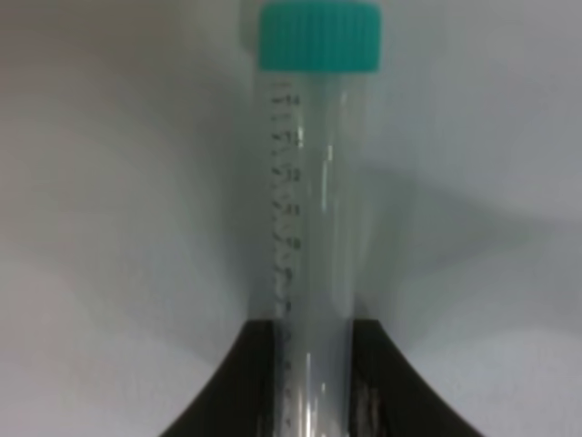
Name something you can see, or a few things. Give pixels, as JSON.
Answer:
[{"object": "test tube", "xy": [309, 209]}]

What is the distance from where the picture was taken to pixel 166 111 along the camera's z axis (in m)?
0.126

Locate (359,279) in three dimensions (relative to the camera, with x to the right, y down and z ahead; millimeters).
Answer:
(17, 14, 131)

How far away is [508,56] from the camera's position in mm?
121

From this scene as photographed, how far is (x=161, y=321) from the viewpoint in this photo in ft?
0.456

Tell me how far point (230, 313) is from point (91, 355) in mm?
43

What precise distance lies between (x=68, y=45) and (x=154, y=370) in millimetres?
81

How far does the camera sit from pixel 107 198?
0.432 ft

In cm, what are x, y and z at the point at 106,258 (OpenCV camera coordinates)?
(-4.5, 0.9, 13.5)

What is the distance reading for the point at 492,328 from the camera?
0.136m

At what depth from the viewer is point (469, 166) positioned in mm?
127

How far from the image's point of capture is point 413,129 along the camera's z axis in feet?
0.411

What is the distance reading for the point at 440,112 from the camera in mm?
124

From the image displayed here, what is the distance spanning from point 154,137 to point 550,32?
0.091 m

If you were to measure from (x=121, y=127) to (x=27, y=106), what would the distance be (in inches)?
0.85
